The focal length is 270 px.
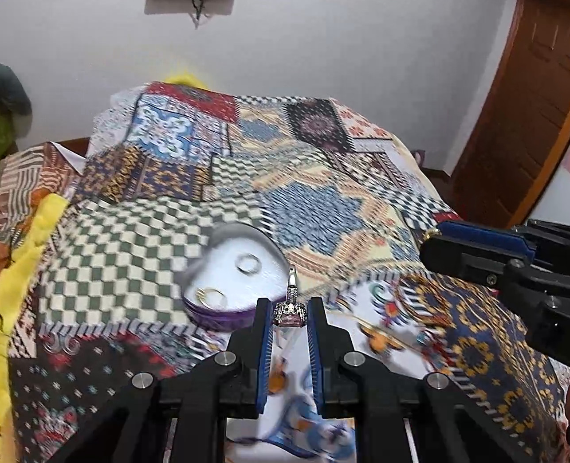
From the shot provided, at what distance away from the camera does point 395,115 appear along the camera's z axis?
1574 mm

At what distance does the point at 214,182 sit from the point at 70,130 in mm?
1311

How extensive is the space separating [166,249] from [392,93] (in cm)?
167.7

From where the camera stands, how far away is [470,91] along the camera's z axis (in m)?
1.509

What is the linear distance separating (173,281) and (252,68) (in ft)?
4.205

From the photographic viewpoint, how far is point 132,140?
38.6cm

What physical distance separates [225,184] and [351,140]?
1.305ft

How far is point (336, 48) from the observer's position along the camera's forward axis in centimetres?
119.1

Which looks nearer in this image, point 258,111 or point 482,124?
point 258,111

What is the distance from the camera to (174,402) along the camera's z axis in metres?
0.061

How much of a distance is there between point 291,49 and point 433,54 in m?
0.945

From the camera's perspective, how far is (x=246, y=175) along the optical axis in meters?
0.439

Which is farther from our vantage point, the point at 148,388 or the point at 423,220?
the point at 423,220

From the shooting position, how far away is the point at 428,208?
40.4cm

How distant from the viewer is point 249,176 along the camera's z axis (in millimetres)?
433

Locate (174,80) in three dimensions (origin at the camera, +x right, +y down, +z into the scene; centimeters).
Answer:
(-54.2, -74.0, 111.4)

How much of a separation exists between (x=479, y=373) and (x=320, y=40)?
1480 mm

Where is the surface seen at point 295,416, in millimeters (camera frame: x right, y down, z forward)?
(6, 122, 150)

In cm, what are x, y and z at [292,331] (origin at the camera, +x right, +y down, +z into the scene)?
(0.6, 8.4, 22.0)

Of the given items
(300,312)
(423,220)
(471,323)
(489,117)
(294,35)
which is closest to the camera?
(300,312)

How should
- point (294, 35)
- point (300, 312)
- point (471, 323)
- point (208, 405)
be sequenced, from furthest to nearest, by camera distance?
point (294, 35) > point (471, 323) > point (300, 312) > point (208, 405)

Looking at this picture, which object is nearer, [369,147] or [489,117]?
[369,147]

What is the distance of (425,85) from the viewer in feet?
4.717
